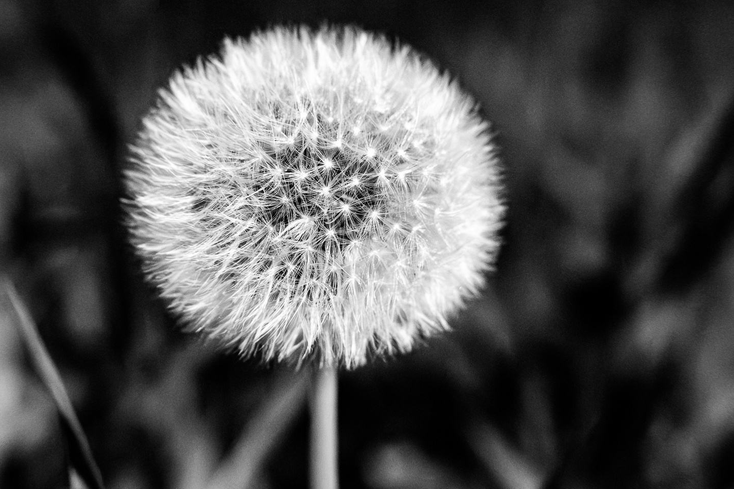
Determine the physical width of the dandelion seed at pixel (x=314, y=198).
45 millimeters

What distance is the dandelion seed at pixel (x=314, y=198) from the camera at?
85 millimeters

